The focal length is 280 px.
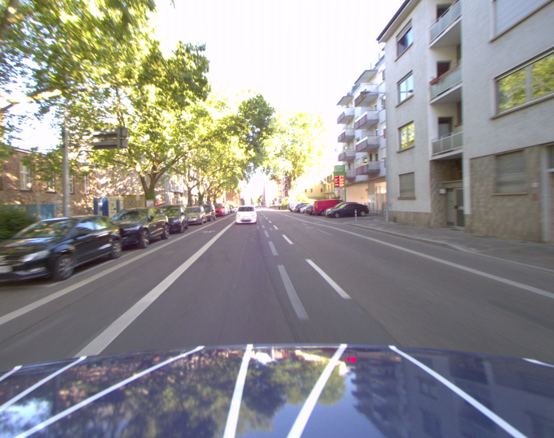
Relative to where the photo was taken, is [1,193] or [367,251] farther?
[1,193]

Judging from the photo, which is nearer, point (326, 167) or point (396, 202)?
point (396, 202)

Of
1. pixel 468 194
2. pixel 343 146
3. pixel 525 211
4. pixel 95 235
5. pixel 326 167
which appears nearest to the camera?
pixel 95 235

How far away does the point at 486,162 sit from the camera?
11.5 meters

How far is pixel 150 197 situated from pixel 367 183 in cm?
2666

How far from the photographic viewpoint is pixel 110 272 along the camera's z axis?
23.5 feet

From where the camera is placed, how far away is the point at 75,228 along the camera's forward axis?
6.70 metres

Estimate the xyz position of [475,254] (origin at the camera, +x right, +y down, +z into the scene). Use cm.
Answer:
(620, 109, 956)

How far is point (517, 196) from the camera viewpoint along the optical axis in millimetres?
10430

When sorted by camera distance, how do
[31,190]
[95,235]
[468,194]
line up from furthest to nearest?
[31,190], [468,194], [95,235]

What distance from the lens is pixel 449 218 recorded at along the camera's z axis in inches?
587

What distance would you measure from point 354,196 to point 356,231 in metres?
29.6

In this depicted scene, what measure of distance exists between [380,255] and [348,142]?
35.8m

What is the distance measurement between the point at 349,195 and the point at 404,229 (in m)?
29.6

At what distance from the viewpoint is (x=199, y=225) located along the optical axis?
23004 millimetres

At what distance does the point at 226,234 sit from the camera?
15406 millimetres

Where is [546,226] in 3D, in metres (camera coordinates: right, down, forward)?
(8.28, 0.18, 9.57)

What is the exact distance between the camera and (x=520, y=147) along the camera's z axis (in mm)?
10046

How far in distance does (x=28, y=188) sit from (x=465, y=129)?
123 feet

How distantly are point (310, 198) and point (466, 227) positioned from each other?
2601 inches

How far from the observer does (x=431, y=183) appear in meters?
14.9

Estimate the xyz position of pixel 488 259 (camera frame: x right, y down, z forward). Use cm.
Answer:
(612, 117, 892)

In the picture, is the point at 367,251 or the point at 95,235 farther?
the point at 367,251
